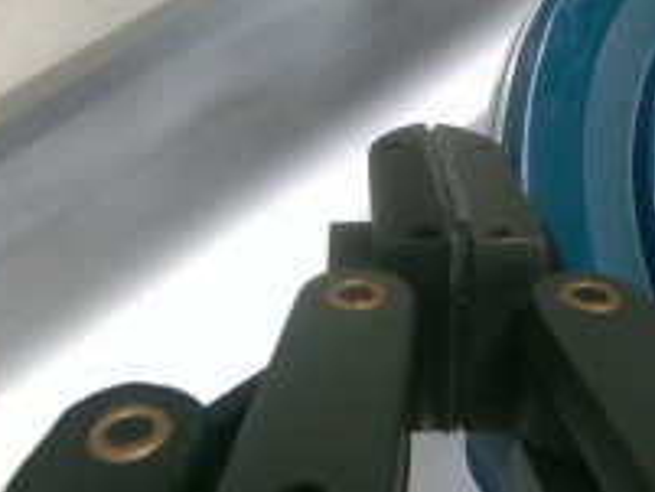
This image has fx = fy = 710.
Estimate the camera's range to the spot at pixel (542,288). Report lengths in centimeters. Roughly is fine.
About 8 centimeters from the camera.
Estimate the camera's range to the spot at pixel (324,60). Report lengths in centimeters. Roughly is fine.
About 17 centimeters from the camera.
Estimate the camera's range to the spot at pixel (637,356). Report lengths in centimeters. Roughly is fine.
About 7 centimeters from the camera.
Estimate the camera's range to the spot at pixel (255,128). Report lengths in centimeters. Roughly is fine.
About 17 centimeters from the camera.
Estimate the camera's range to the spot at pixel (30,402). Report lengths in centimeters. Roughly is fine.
About 15 centimeters from the camera.
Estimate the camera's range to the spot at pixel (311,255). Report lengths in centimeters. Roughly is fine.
About 16 centimeters from the camera.
